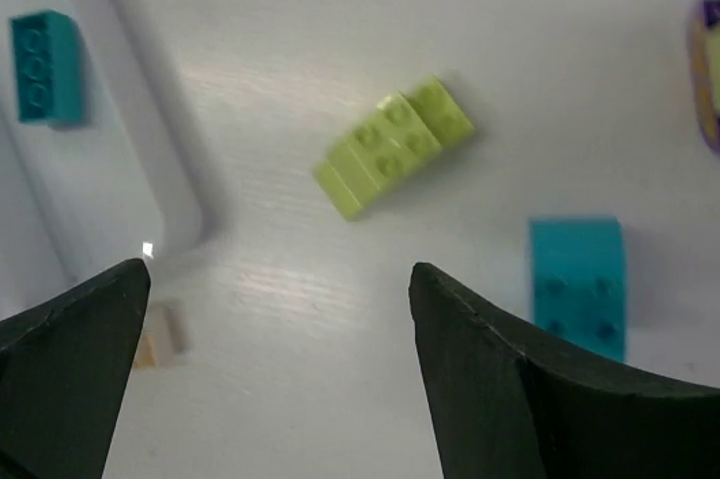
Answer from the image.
Q: To come in line with the stationary gripper, must the teal lego at pixel (x=45, y=67) move to the left? Write 1 for yes and 0 for no.
A: 0
Q: Is rightward gripper motion going to take it toward the lime lego at pixel (x=394, y=144)? Write 1 for yes and 0 for no.
A: 1
Q: which way does the teal lego at pixel (x=45, y=67) move in the image to get to the lime lego at pixel (x=394, y=144), up or down?
A: Down
